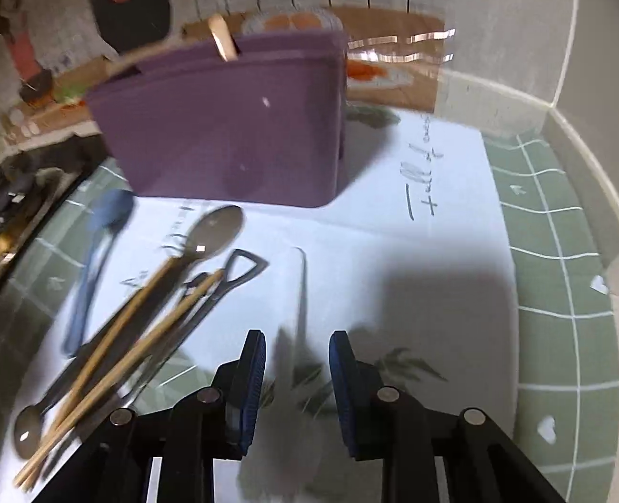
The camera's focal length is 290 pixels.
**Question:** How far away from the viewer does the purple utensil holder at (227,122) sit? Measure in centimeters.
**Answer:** I'd estimate 15.4 cm.

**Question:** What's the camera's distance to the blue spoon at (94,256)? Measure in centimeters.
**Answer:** It's 18.7 cm away.

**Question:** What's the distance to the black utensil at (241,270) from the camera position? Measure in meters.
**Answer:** I'd say 0.171 m.

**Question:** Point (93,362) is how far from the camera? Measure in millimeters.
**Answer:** That's 130 mm.

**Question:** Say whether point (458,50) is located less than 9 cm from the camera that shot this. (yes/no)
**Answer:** no

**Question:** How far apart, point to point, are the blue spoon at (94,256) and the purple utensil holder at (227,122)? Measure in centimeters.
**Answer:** approx 15.0 cm

